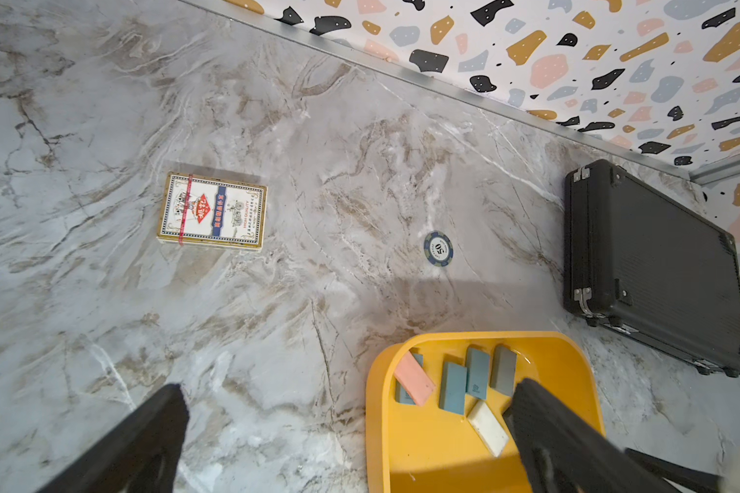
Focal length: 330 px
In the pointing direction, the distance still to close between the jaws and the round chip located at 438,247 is 10.7in.
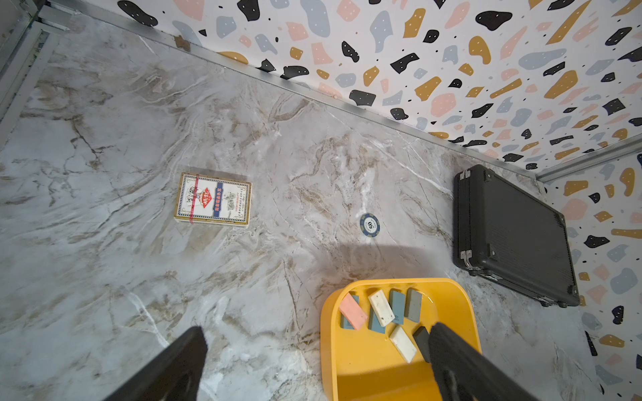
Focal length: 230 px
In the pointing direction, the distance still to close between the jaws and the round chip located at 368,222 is 11.1in.
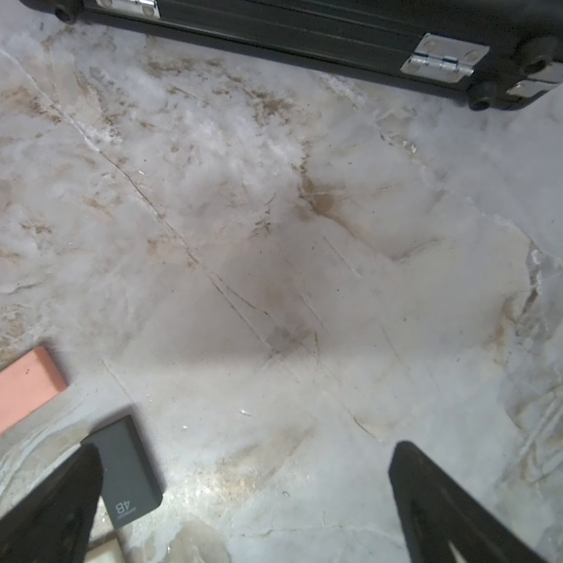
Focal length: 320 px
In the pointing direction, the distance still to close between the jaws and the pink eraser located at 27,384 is 2.2in.
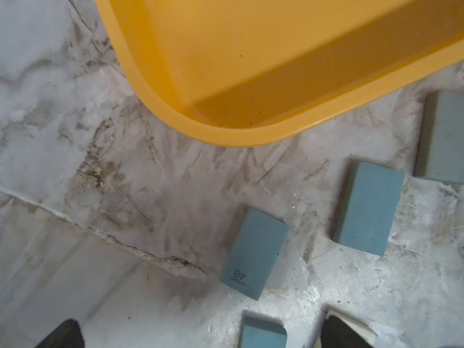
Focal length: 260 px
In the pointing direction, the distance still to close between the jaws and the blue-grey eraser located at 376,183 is 2.4in.
